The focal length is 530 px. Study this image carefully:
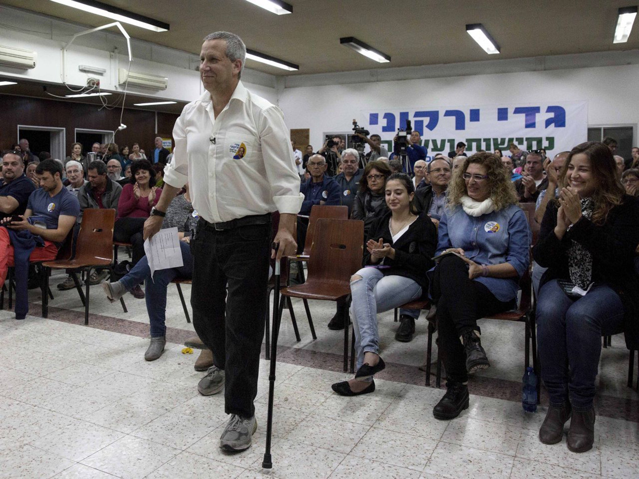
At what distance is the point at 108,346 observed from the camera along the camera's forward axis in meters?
3.24

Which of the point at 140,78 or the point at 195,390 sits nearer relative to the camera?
the point at 195,390

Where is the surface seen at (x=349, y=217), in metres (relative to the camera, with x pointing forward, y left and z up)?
(4.81, -0.27, 0.20)

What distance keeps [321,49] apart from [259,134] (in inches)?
344

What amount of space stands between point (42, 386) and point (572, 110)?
10.5 metres

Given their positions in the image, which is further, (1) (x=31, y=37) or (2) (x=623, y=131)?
(2) (x=623, y=131)

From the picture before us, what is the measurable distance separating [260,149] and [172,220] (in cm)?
204

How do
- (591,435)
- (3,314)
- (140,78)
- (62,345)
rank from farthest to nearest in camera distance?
(140,78) → (3,314) → (62,345) → (591,435)

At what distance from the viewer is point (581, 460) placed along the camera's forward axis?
6.39ft

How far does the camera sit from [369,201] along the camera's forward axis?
396cm

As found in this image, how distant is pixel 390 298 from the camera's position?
274 centimetres

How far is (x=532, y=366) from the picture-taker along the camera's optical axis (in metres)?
2.97

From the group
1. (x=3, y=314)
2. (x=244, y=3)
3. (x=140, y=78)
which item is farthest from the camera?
(x=140, y=78)

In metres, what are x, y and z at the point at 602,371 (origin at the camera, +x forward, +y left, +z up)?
(2.85, -1.52, -0.71)

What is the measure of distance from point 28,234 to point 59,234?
0.21 m

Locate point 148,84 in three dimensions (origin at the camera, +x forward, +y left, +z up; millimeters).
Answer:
(9617, 3087, 2816)

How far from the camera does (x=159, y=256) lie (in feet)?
9.52

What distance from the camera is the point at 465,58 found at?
10898 mm

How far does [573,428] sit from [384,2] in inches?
255

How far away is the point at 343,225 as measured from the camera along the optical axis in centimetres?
322

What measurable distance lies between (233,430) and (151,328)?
129cm

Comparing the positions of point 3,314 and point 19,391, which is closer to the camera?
point 19,391

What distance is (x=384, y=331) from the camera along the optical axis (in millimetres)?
3641
